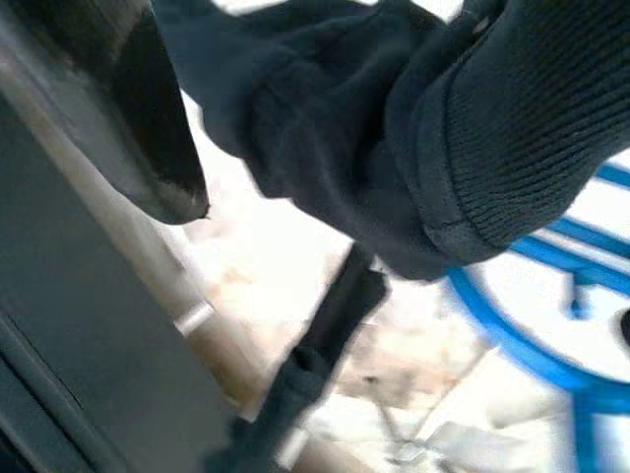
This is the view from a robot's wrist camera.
From the viewpoint of this photo, the surface at (455,201) is 3.2 inches away.
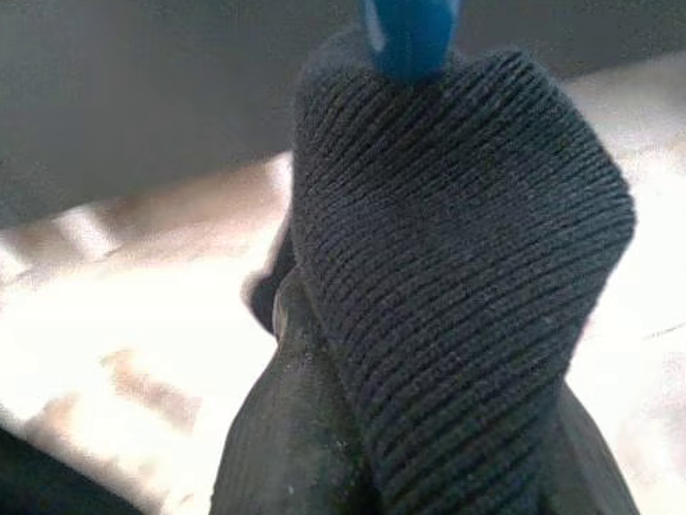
From the viewpoint of this photo, the surface at (499,243) is 2.4 inches away.
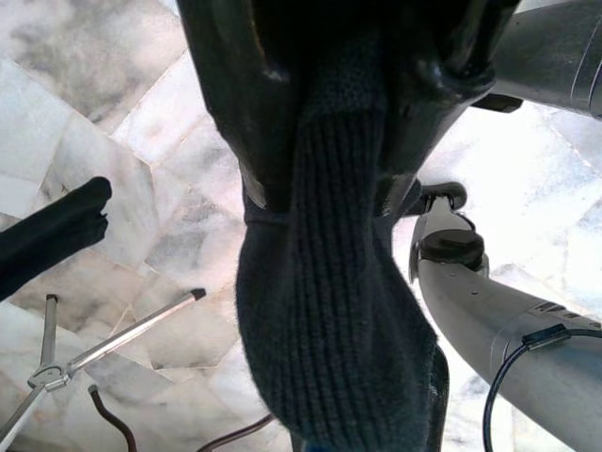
From the viewpoint of this photo, the surface at (546,276) is 33.0 inches away.
